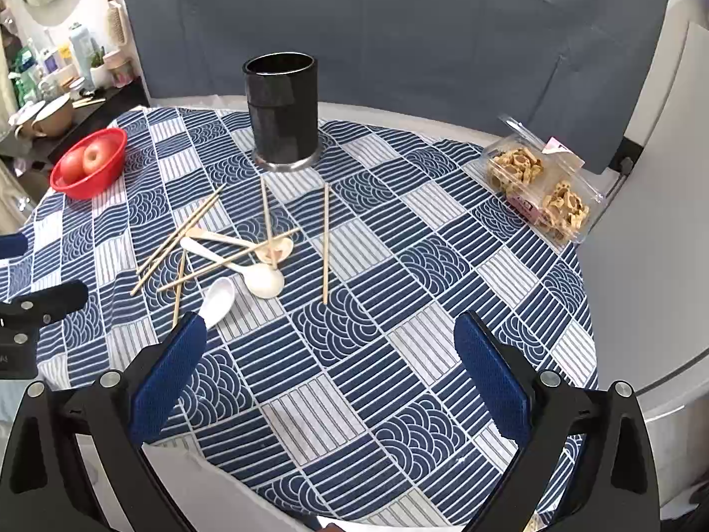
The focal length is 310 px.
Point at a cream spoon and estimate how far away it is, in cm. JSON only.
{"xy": [265, 279], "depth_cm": 33.0}
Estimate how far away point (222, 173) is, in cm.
46.8
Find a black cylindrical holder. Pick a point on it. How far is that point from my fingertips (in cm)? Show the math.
Where the fingertips would meet: at (328, 312), depth ~ 12.9 cm
Black cylindrical holder: at (282, 116), depth ~ 40.1 cm
Forward = object depth - fingertip depth = 40.1 - 12.9 = 27.2 cm
Right of the fingertips ~ -6.0 cm
Down from the fingertips ~ -19.0 cm
Straight-line distance = sqrt(forward**2 + right**2 + down**2) = sqrt(27.2**2 + (-6.0)**2 + (-19.0)**2) = 33.7 cm
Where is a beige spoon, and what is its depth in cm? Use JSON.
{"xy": [285, 248], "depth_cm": 36.3}
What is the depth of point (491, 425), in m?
0.229
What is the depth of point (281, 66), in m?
0.429
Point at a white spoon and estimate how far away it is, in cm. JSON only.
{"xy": [217, 298], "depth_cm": 31.0}
